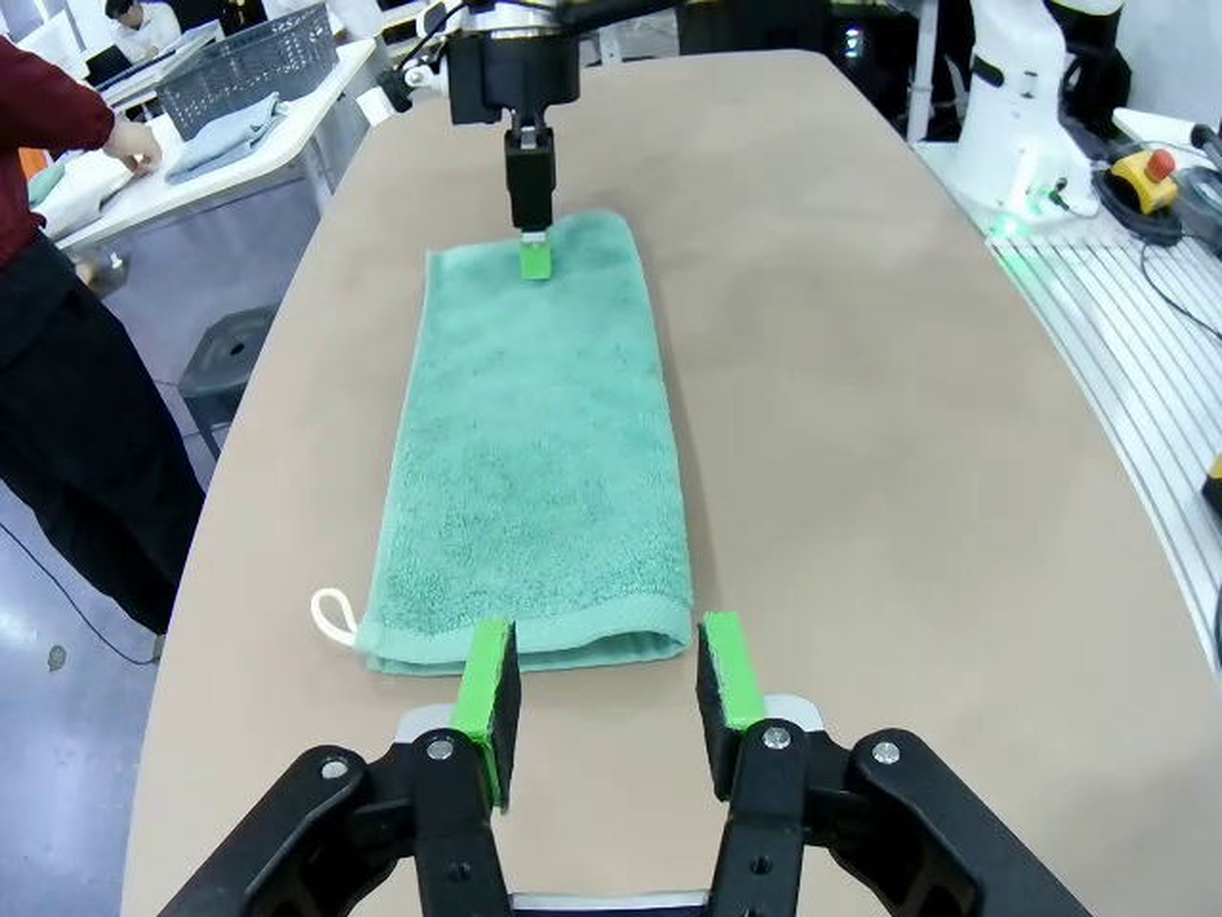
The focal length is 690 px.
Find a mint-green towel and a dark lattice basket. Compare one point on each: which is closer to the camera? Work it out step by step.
Mint-green towel: pixel (537, 449), depth ≈ 40.7 cm
Dark lattice basket: pixel (251, 65), depth ≈ 89.5 cm
Depths: 40.7 < 89.5
Closer to the camera: mint-green towel
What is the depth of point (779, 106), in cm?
67.1
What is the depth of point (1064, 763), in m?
0.253
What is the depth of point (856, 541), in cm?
34.4
